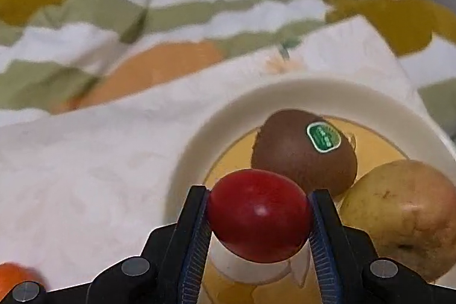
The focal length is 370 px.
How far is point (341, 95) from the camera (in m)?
0.246
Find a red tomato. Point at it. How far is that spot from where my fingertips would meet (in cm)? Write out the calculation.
Where the fingertips would meet: pixel (259, 200), depth ≈ 13.1 cm
Red tomato: pixel (258, 212), depth ≈ 9.9 cm
Ahead = object depth − fingertip depth = 9.9 − 13.1 = -3.2 cm
Right of the fingertips ≈ 0.0 cm
Down from the fingertips ≈ -0.5 cm
Straight-line distance = √(ahead² + right² + down²) = √((-3.2)² + 0.0² + (-0.5)²) = 3.2 cm
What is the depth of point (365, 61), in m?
0.291
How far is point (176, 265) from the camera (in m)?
0.078
